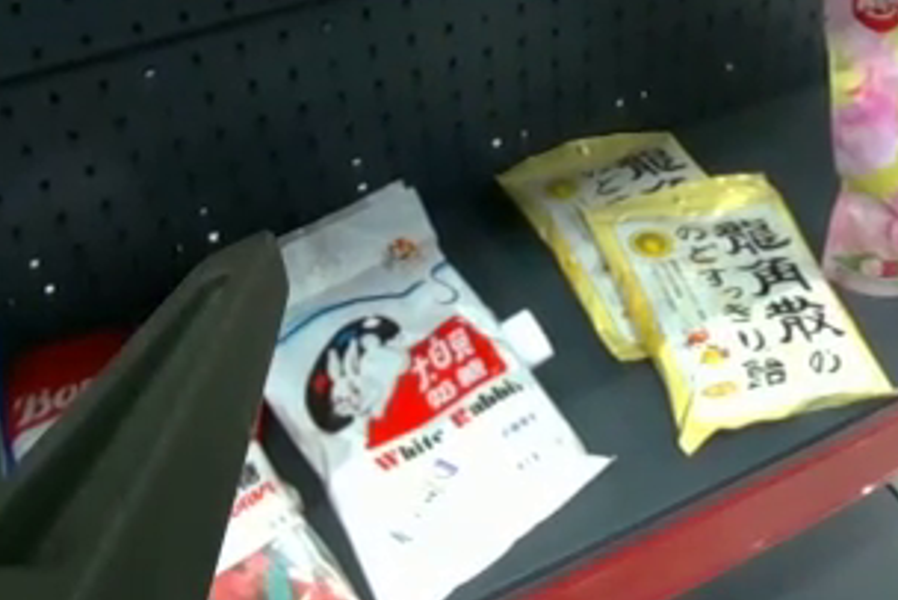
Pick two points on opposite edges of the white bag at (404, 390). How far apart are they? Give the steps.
Physical span: about 12.2 cm
Edges: (307, 461), (496, 324)
Apparent span = sqrt((496 - 307)^2 + (461 - 324)^2) = 233 px
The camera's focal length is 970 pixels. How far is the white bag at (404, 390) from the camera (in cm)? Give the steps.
Depth = focal length * physical span / apparent span = 970 * 12.2 / 233 = 50.8 cm
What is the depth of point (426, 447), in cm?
48.6
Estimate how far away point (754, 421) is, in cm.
52.5
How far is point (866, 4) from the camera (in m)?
0.52
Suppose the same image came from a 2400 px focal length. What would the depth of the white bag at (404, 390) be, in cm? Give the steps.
Depth = focal length * physical span / apparent span = 2400 * 12.2 / 233 = 125.7 cm
